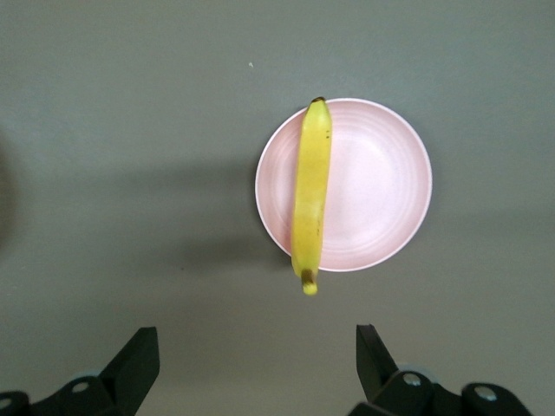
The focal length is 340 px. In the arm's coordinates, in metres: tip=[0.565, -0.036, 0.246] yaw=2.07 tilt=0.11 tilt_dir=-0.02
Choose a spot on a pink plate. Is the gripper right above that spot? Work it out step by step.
Pink plate: pixel (378, 197)
Going straight down, the gripper lands at: (279, 217)
Gap right in the picture ≈ 0.117 m
Gap up in the picture ≈ 0.023 m
Picture right, in the arm's axes = (cos(yaw), sin(yaw)) = (cos(2.07), sin(2.07)) = (-0.479, 0.878)
Picture up, in the arm's axes = (-sin(yaw), cos(yaw)) = (-0.878, -0.479)
Move = gap right × picture right + gap up × picture up = 0.117 × (-0.479, 0.878) + 0.023 × (-0.878, -0.479) = (-0.076, 0.092) m
Goal = tip + move = (0.565, -0.036) + (-0.076, 0.092) = (0.489, 0.056) m
Distance to move = √((-0.076)² + 0.092²) = 0.119 m
Lined up (within 0.02 m)? 0.119 ≥ 0.02, so no
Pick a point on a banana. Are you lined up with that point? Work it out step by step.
Banana: pixel (315, 145)
Going straight down, the gripper lands at: (279, 217)
Gap right in the picture ≈ 0.039 m
Gap up in the picture ≈ 0.085 m
Picture right, in the arm's axes = (cos(yaw), sin(yaw)) = (cos(2.07), sin(2.07)) = (-0.479, 0.878)
Picture up, in the arm's axes = (-sin(yaw), cos(yaw)) = (-0.878, -0.479)
Move = gap right × picture right + gap up × picture up = 0.039 × (-0.479, 0.878) + 0.085 × (-0.878, -0.479) = (-0.093, -0.006) m
Goal = tip + move = (0.565, -0.036) + (-0.093, -0.006) = (0.472, -0.042) m
Distance to move = √((-0.093)² + (-0.006)²) = 0.093 m
Lined up (within 0.02 m)? 0.093 ≥ 0.02, so no
